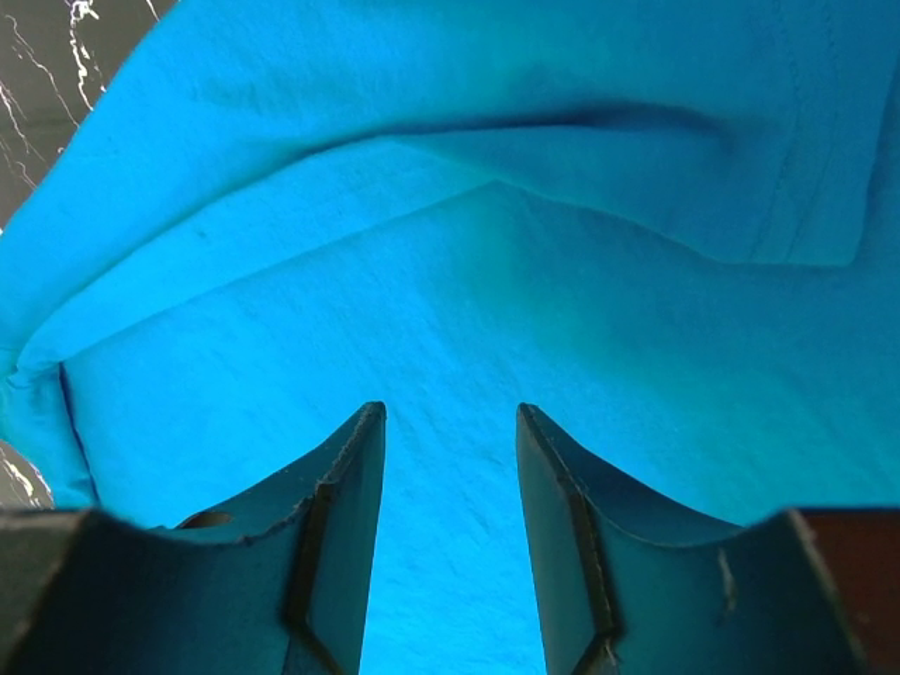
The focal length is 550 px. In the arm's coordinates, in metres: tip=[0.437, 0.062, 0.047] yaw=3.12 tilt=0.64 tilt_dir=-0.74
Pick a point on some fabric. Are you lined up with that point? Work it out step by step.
Fabric: at (326, 232)
Going straight down, the gripper lands at: (502, 361)
Gap right in the picture ≈ -0.061 m
Gap up in the picture ≈ 0.036 m
Picture right, in the arm's axes = (cos(yaw), sin(yaw)) = (cos(3.12), sin(3.12)) = (-1.000, 0.022)
Picture up, in the arm's axes = (-sin(yaw), cos(yaw)) = (-0.022, -1.000)
Move = gap right * picture right + gap up * picture up = -0.061 * (-1.000, 0.022) + 0.036 * (-0.022, -1.000) = (0.060, -0.037) m
Target = tip + move = (0.437, 0.062) + (0.060, -0.037) = (0.497, 0.025) m
Length of the move = sqrt(0.060^2 + (-0.037)^2) = 0.070 m
Lined up (within 0.02 m)? 0.070 >= 0.02, so no
